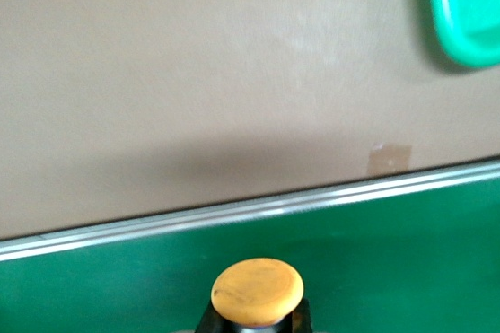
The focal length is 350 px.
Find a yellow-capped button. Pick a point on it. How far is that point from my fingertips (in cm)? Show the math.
Where the fingertips would meet: at (261, 320), depth ≈ 16.4 cm
Yellow-capped button: at (257, 291), depth ≈ 14.0 cm
Ahead = object depth - fingertip depth = 14.0 - 16.4 = -2.4 cm
Right of the fingertips ≈ 0.0 cm
Down from the fingertips ≈ -2.0 cm
Straight-line distance = sqrt(ahead^2 + right^2 + down^2) = sqrt((-2.4)^2 + 0.0^2 + (-2.0)^2) = 3.1 cm
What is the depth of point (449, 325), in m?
0.198
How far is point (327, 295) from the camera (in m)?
0.192
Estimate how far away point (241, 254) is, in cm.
18.5
